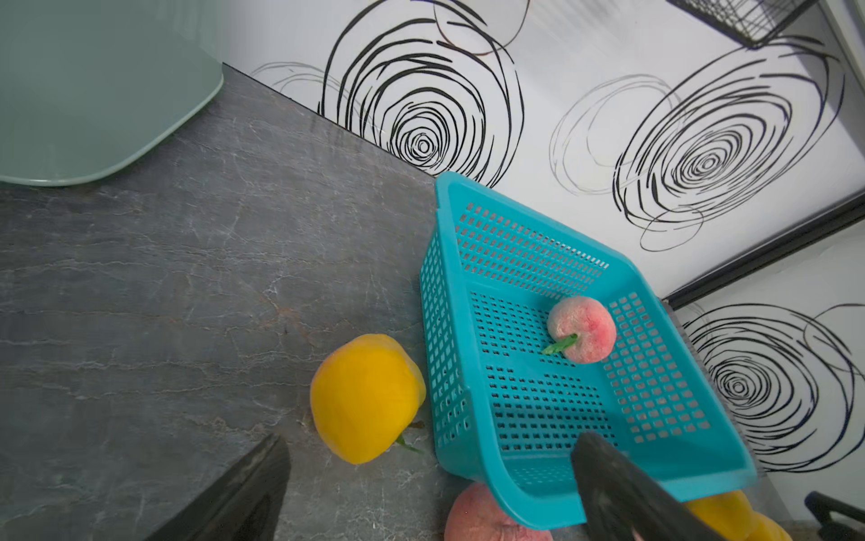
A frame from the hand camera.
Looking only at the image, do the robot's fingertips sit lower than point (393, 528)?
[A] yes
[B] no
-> B
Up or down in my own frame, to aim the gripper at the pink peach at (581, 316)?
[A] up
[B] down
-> B
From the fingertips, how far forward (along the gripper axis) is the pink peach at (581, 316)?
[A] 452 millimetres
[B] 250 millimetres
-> B
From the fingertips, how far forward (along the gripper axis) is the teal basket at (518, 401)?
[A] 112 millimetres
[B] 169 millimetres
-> B
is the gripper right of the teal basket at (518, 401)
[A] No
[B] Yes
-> A
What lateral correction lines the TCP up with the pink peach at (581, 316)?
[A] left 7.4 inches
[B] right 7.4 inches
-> B
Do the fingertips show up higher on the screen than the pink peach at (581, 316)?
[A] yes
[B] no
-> B
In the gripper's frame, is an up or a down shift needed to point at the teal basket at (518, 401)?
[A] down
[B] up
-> A
